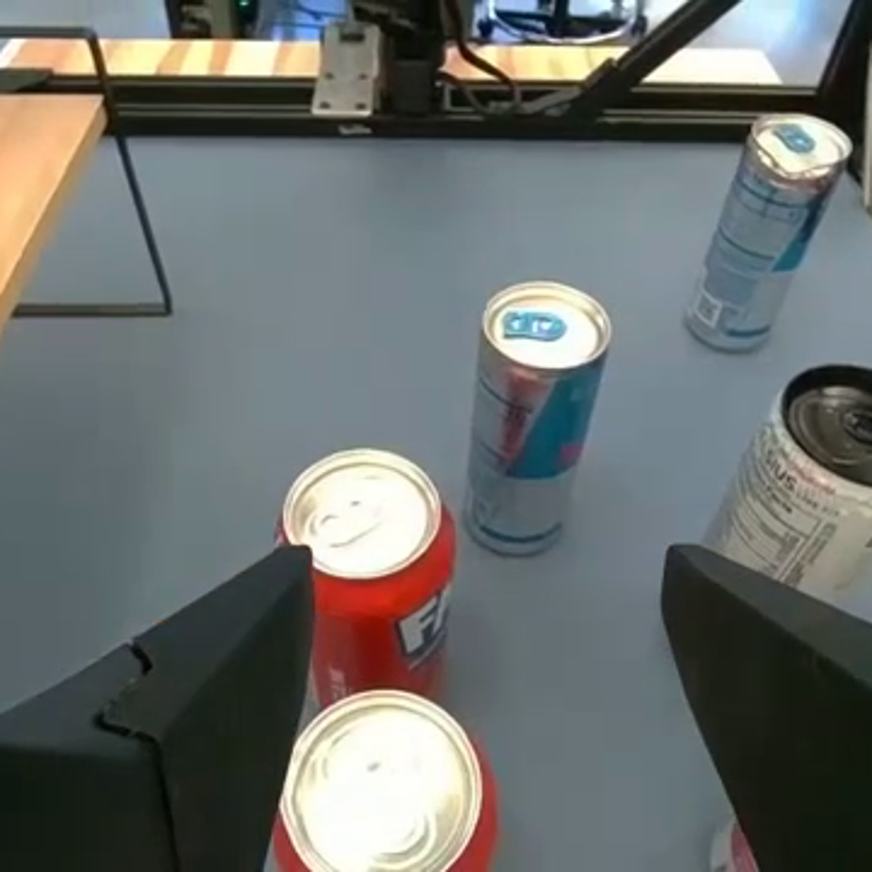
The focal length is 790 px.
Input: Measuring in pixels up from the bottom edge of the photo, is the silver lid @ [546, 323] at a lesser height than the blue can @ [800, 146]?
(A) yes
(B) no
Output: A
Input: From the camera's view, which side of the blue can @ [800, 146] should you push, right or left, to slide it toward the silver lid @ [546, 323]?
(A) left
(B) right
Output: B
Input: To crop away whatever lies beyond the blue can @ [800, 146], on the side opposite the silver lid @ [546, 323], which edge of the image would you trim, right or left?
(A) left
(B) right
Output: B
